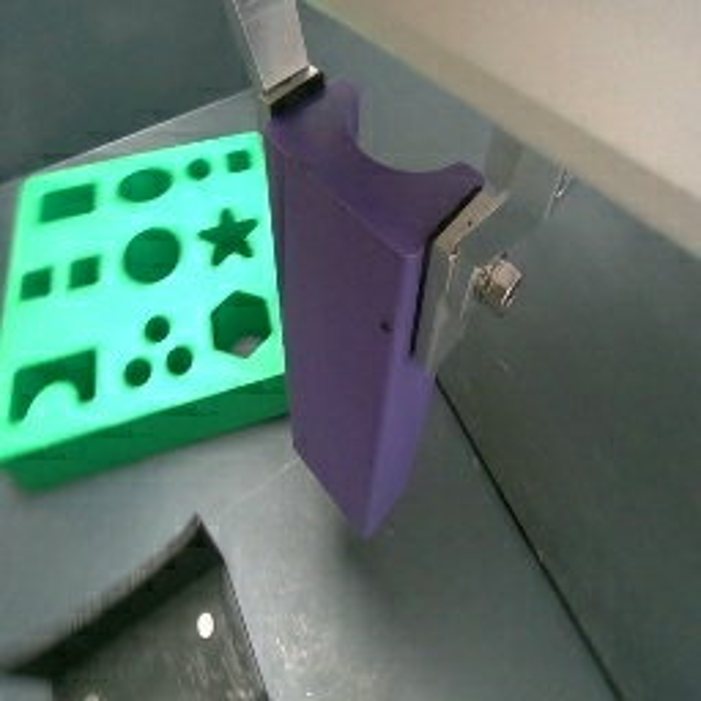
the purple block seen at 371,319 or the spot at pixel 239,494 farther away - the spot at pixel 239,494
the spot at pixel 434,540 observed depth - 32.6 centimetres
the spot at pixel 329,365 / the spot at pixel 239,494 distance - 19.9 centimetres
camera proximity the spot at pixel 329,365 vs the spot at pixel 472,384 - the spot at pixel 329,365
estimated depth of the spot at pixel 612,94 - 6.1 centimetres
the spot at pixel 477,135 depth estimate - 36.4 centimetres
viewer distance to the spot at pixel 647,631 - 27.1 centimetres
